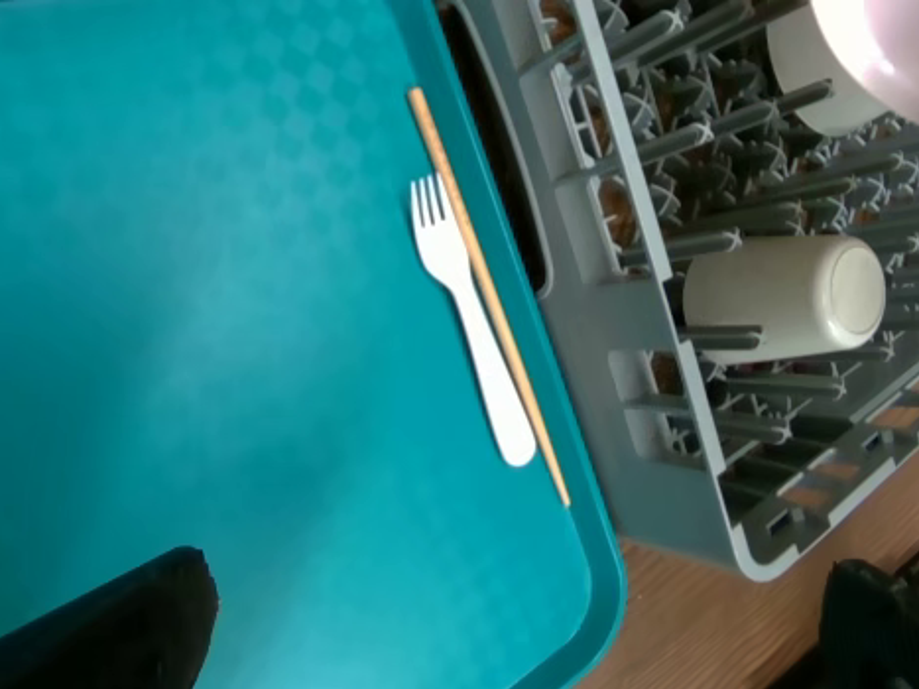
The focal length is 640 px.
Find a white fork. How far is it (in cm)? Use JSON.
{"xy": [441, 245], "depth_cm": 32.4}
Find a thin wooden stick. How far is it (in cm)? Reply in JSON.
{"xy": [414, 95], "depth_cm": 31.5}
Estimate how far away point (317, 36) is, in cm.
29.5
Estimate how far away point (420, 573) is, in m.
0.33
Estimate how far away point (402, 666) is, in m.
0.33
